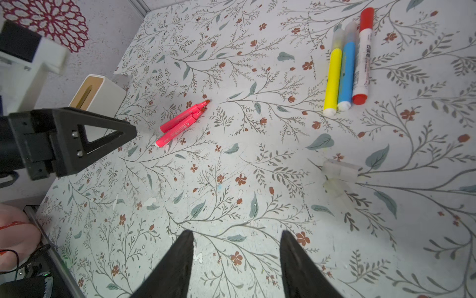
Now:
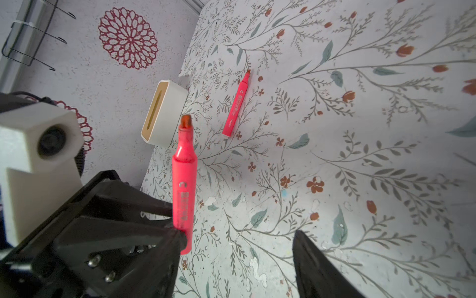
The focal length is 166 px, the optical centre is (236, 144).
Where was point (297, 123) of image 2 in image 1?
[231, 135]
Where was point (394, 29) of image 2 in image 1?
[287, 85]
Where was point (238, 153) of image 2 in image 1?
[181, 157]
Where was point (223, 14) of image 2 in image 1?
[171, 29]
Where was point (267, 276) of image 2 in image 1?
[203, 254]
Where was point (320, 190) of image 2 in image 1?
[244, 182]
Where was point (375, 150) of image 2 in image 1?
[275, 155]
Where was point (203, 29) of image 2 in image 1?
[148, 34]
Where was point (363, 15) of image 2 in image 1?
[274, 71]
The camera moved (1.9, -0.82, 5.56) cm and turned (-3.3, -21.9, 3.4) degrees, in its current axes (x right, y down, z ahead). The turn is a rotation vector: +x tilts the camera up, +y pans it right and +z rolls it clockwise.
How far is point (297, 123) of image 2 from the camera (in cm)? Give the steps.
Match in image 1: (231, 135)
Lens distortion: small
Corrected for the turn = (231, 135) rotated by (3.3, 21.9, -3.4) degrees = (296, 123)
Disparity in x = 296 − 297 = -1 px, too small to triangulate
Depth ≈ 21.0 cm
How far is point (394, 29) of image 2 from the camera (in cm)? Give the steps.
Match in image 1: (287, 85)
Lens distortion: small, but non-square pixels can throw off triangulation
Depth ≈ 16.0 cm
